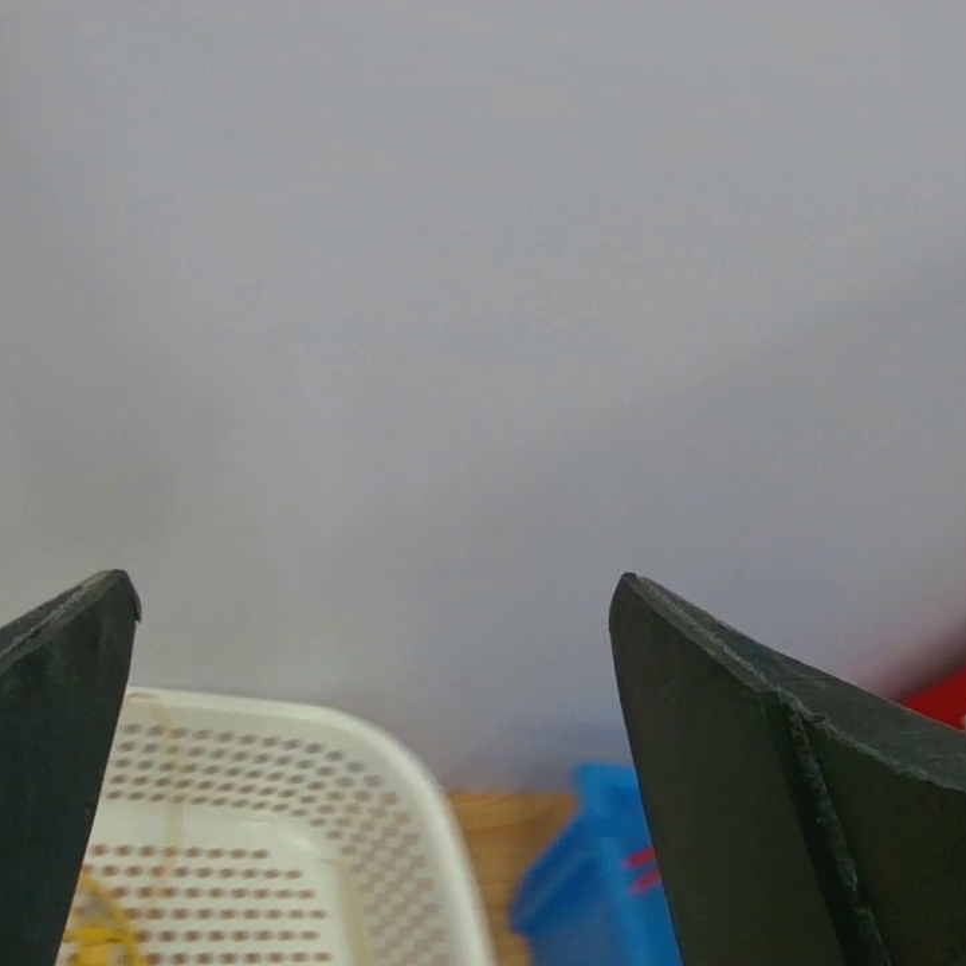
### Along the approach axis only, how far from the fingertips to the white basket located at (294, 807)?
That'd be 8.7 cm.

### Compute the lateral displacement of the white basket from the center of the fingertips.
Roughly 4.4 cm left for the white basket.

### Approach-axis distance from fingertips to the blue bin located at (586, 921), please.
3.1 cm more.

### Looking at the image, how far left or right of the fingertips is the blue bin?
It's 10.4 cm right.

